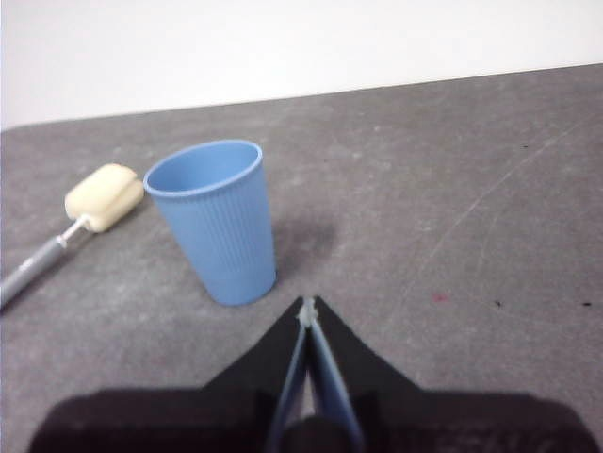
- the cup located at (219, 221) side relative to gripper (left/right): left
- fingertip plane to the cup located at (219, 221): 0.14 m
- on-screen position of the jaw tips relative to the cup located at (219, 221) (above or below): below
